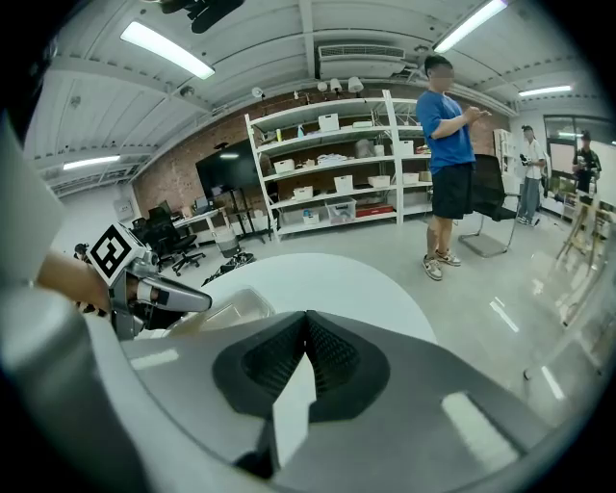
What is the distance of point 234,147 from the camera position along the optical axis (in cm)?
195.8

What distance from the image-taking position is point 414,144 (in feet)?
6.649

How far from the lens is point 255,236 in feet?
9.410

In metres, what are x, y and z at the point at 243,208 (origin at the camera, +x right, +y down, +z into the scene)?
(-1.232, -0.593, 2.727)

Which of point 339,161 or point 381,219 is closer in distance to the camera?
point 339,161

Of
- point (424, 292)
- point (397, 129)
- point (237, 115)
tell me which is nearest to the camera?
point (424, 292)

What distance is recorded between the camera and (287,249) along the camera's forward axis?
2.067 m

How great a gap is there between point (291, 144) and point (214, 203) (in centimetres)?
201.3

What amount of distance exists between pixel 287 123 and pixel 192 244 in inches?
137.73

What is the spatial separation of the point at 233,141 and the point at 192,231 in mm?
2375

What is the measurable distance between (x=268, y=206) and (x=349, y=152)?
1689mm

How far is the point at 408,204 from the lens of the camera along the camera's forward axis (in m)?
2.347

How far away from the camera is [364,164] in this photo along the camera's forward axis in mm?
2313

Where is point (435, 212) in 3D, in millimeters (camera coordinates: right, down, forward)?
(961, -193, 862)

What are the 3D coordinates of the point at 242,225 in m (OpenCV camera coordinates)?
(-1.233, -0.241, 2.661)

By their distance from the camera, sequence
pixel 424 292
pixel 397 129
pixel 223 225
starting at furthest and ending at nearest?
1. pixel 223 225
2. pixel 397 129
3. pixel 424 292

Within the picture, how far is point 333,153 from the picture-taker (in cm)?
230.4

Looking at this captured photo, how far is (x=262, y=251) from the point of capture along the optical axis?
7.082 ft

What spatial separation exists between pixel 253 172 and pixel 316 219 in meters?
1.243

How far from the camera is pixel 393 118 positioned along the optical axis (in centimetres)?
150.1

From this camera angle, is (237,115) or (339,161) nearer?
(339,161)

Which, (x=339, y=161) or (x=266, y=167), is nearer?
(x=339, y=161)

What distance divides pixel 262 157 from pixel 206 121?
1.504 metres
